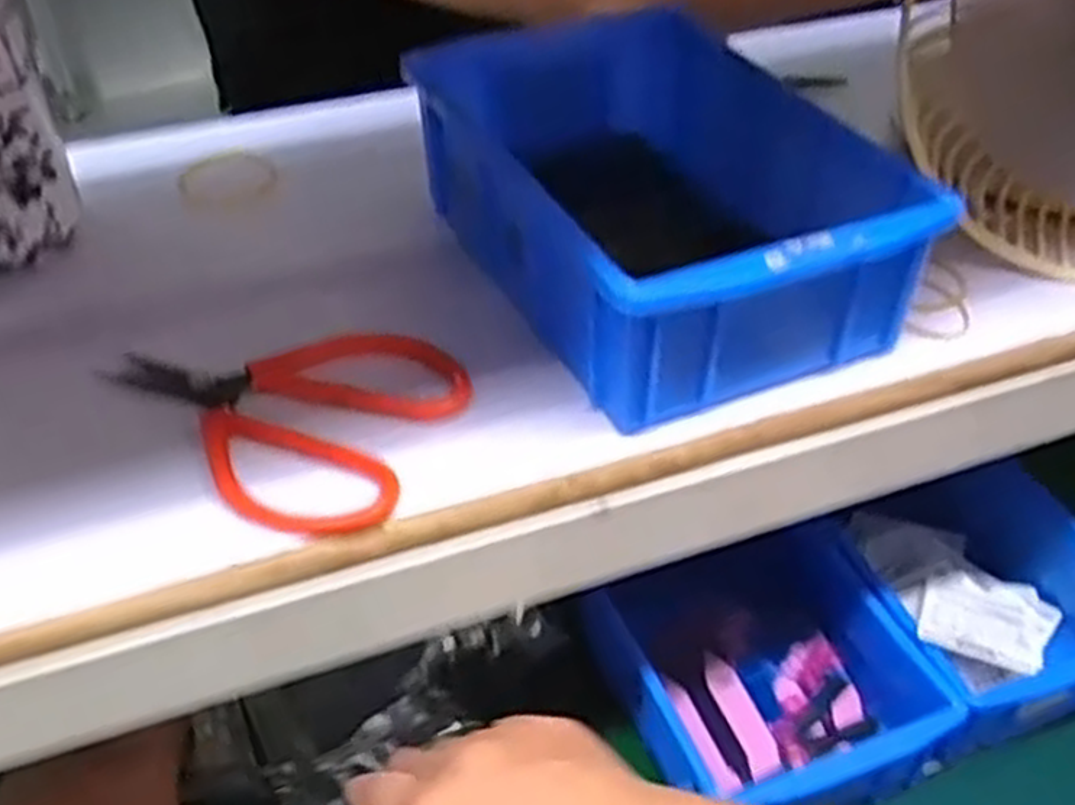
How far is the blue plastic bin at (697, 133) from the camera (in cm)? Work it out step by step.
Edges: (436, 208), (964, 208)
Physical size across the line of sight ≈ 20.5 cm
Size in pixels = 964 − 436 = 528 px
Focal length ≈ 1100 px
Depth = focal length × physical size ÷ size in pixels = 1100 × 20.5 ÷ 528 = 42.7 cm
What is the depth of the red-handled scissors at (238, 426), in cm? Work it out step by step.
Edges: (115, 384), (448, 353)
Physical size across the line of sight ≈ 11.5 cm
Size in pixels = √((448 − 115)² + (384 − 353)²) = 334 px
Depth = focal length × physical size ÷ size in pixels = 1100 × 11.5 ÷ 334 = 37.9 cm
